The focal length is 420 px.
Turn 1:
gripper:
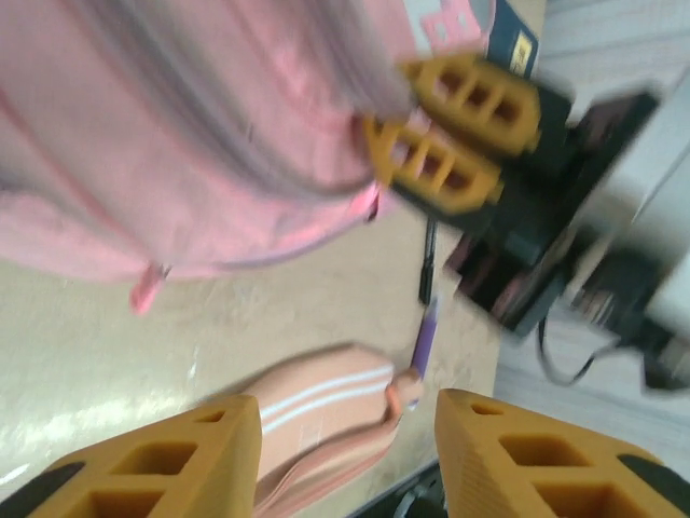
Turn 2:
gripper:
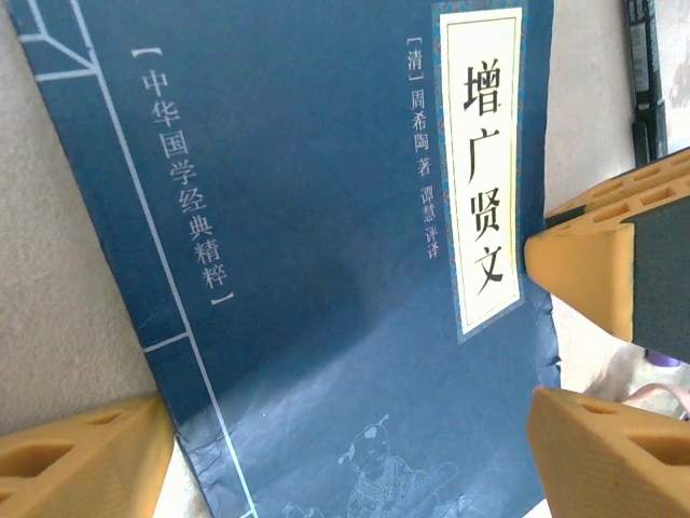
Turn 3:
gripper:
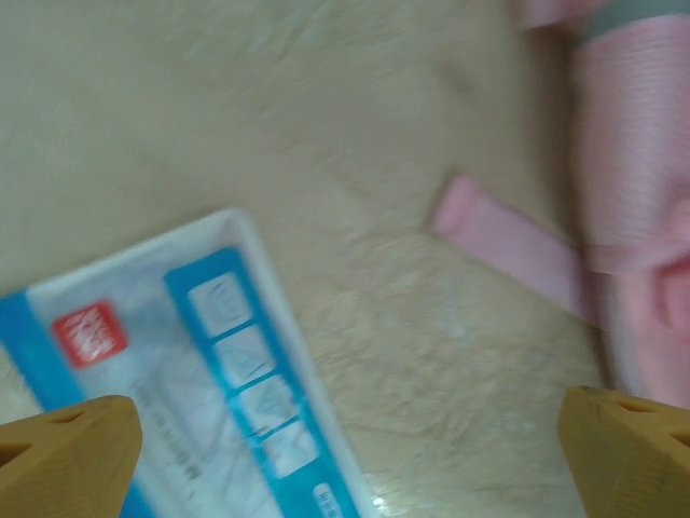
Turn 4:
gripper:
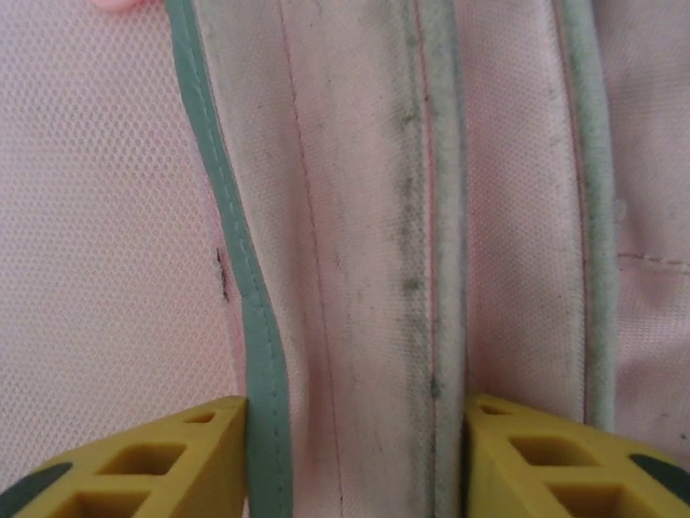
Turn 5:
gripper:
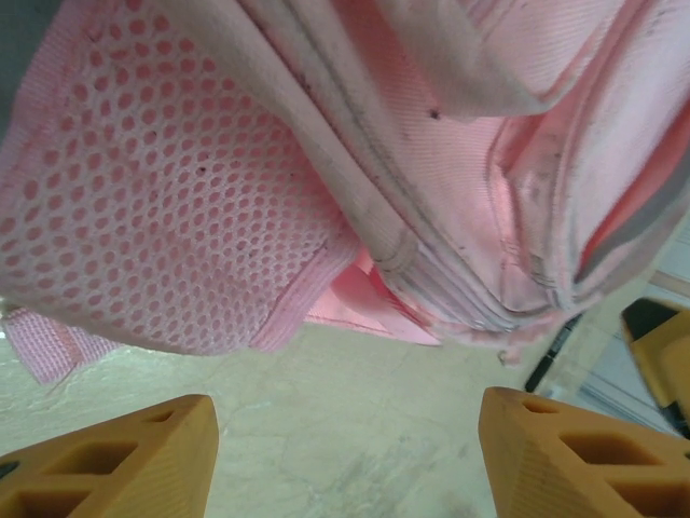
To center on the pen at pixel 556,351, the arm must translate right.
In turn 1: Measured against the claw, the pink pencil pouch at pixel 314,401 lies left.
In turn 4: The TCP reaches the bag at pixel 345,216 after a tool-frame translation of 0 cm to the right, 4 cm up and 1 cm forward.
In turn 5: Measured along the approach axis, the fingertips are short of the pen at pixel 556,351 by 29 cm.
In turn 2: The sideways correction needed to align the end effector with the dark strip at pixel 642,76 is 13 cm to the right.
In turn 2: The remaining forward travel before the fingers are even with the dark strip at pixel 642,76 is 13 cm.
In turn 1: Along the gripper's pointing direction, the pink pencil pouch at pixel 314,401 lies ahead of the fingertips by 19 cm.
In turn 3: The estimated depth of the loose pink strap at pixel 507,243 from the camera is 18 cm.
